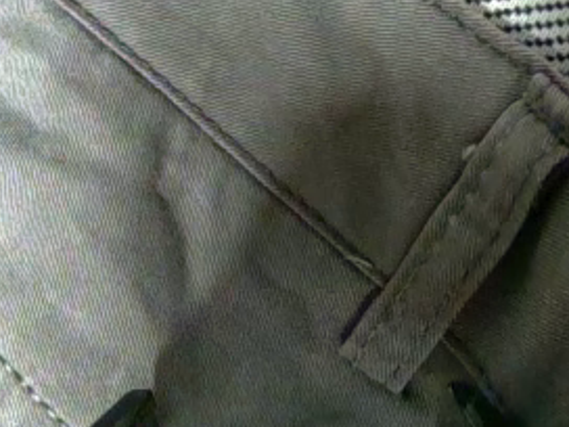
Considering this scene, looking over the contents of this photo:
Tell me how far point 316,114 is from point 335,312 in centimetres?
3.2

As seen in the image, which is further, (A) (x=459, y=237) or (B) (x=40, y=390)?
(B) (x=40, y=390)

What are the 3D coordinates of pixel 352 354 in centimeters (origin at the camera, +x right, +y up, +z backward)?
(1.1, -2.2, -10.6)

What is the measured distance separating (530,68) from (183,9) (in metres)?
0.057

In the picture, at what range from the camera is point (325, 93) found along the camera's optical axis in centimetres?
10.7

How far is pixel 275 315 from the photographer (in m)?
0.110

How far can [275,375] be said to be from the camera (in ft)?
0.362

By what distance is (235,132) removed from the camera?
11.2 cm

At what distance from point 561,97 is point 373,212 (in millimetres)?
32

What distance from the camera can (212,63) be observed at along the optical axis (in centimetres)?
11.3

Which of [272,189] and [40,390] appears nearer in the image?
[272,189]

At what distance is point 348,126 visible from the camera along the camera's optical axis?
0.106 meters

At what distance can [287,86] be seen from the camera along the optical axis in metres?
0.109

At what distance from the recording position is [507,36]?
0.312 ft

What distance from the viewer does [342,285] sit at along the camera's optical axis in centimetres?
10.7

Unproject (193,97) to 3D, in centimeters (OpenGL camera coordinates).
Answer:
(-1.5, 2.0, -11.4)

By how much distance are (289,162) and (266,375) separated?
3.5 centimetres

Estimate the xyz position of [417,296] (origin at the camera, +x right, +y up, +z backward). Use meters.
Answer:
(0.020, -0.012, -0.101)

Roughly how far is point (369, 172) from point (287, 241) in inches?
0.68

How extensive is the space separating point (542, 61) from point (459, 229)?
1.03 inches
